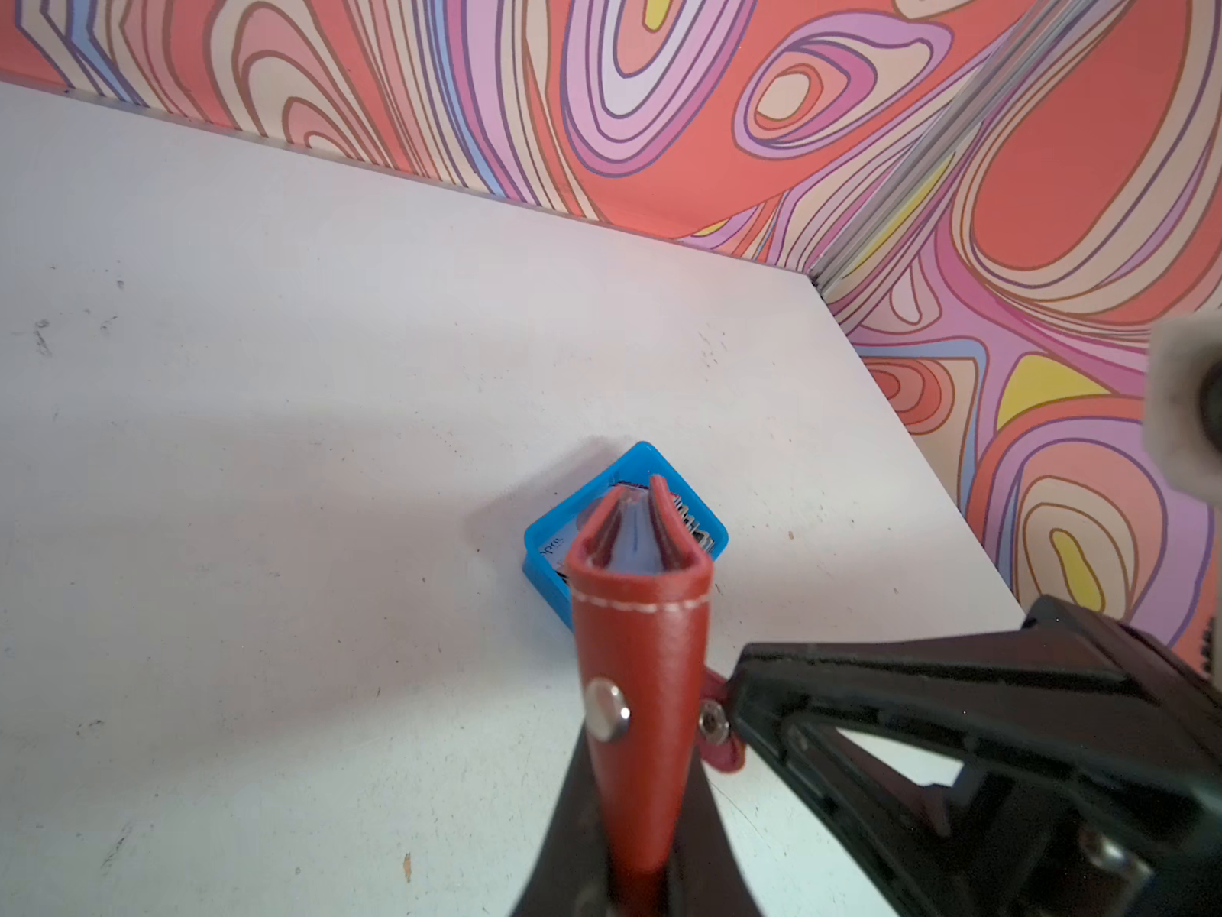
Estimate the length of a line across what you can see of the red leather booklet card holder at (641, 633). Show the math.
Physical size ≈ 1.5 cm
Edges: (585, 704), (701, 690)
Size in pixels = sqrt((701 - 585)^2 + (704 - 690)^2) = 117 px
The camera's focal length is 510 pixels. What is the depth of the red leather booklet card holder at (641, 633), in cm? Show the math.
Distance = focal length * physical size / size in pixels = 510 * 1.5 / 117 = 6.5 cm
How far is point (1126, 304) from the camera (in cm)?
56.4
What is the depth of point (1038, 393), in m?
0.631
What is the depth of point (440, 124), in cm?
49.1
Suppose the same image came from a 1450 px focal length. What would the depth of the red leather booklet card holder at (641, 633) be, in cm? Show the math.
Distance = focal length * physical size / size in pixels = 1450 * 1.5 / 117 = 18.6 cm
